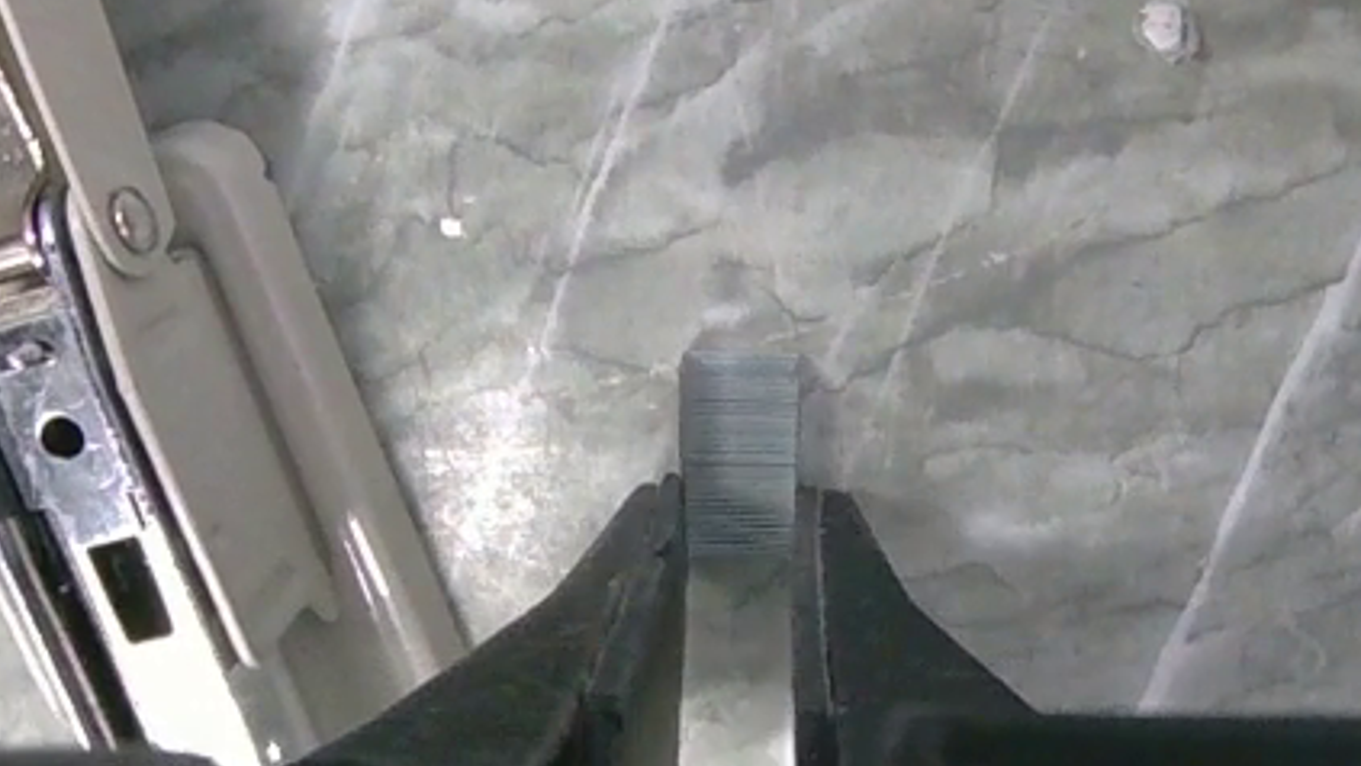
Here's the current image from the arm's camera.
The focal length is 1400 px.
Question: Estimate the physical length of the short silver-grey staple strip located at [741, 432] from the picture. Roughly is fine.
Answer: Roughly 23 millimeters.

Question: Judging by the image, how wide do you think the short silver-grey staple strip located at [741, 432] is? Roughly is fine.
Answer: 13 millimeters, roughly.

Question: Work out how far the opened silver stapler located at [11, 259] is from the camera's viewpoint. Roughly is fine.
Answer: 119 millimeters.

